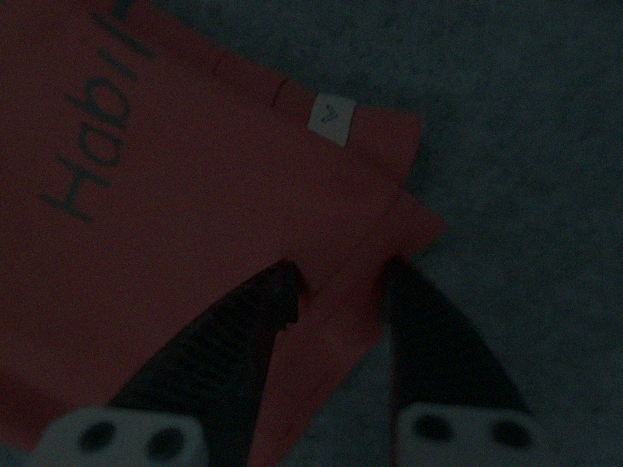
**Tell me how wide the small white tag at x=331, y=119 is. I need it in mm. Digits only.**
12

